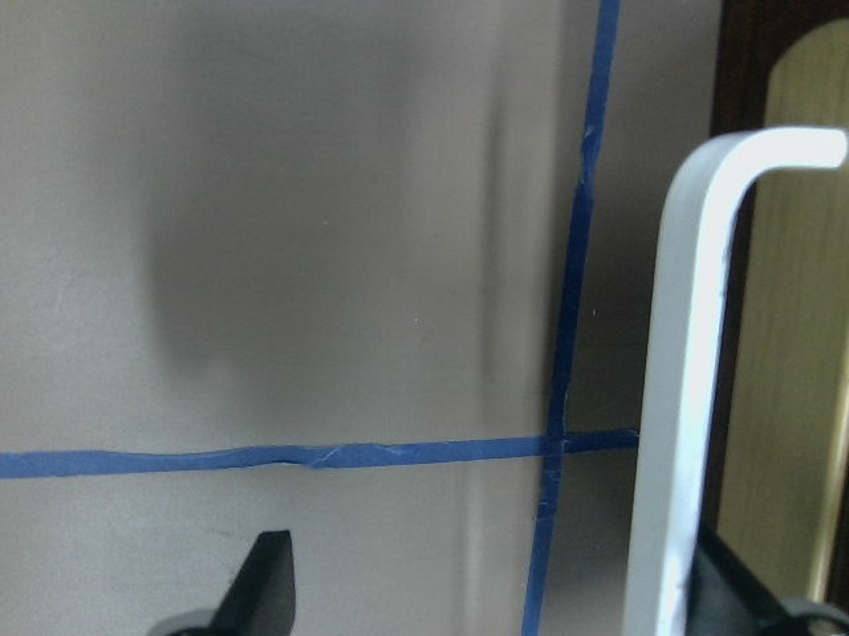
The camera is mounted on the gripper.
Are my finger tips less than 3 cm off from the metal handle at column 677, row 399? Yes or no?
no
